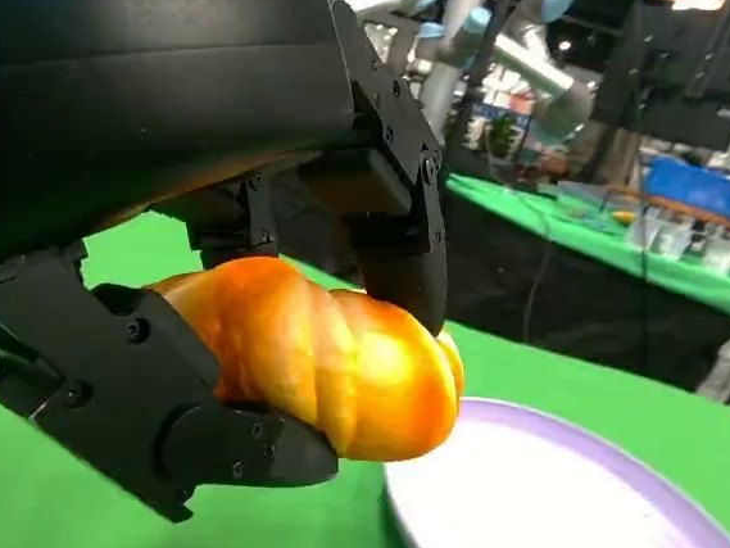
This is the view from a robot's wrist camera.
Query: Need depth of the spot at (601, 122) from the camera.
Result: It's 236.8 centimeters away.
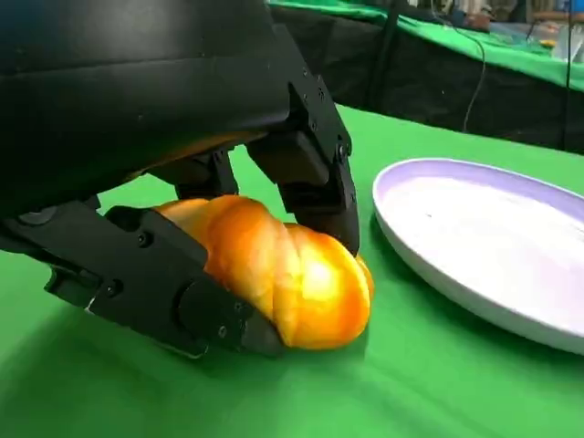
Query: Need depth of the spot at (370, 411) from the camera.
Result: It's 13.1 centimeters away.
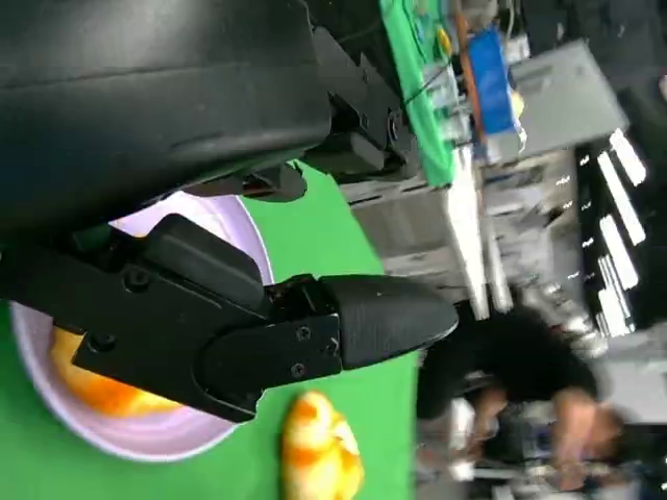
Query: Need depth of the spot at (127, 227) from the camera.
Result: It's 25.8 centimeters away.
